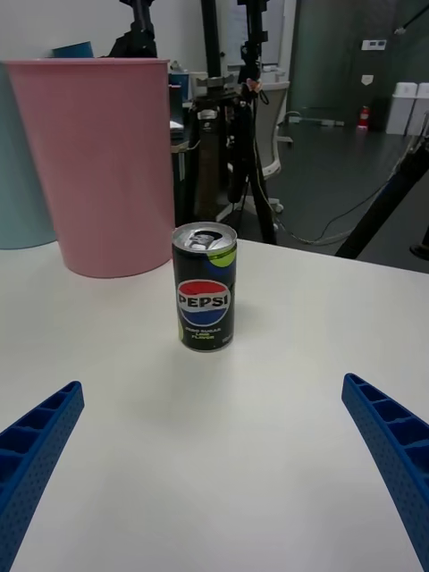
**Question:** Which would use up more space in a suitcase: the can @ (205, 263) or the pink bin @ (100, 149)?
1) the pink bin 2) the can
**Answer:** 1) the pink bin

**Question:** Relative to the pink bin @ (100, 149), is the camera's pointing error a leftward one?
1) no 2) yes
**Answer:** 1) no

**Question:** If told to leave out the narrower object, which of the can @ (205, 263) or the pink bin @ (100, 149) would you keep?
1) the can 2) the pink bin
**Answer:** 2) the pink bin

